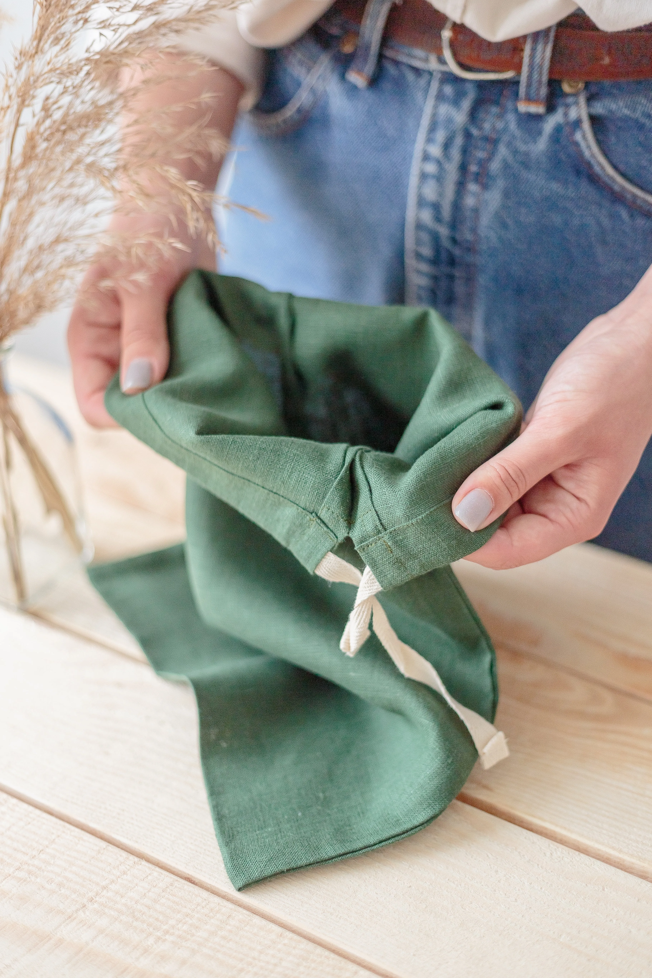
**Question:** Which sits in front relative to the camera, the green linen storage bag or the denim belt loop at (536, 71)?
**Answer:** the green linen storage bag

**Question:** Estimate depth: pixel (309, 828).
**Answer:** 21.9in

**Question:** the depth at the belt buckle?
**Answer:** 25.8in

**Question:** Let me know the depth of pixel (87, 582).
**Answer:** 28.2in

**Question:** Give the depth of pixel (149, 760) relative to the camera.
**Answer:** 23.6in

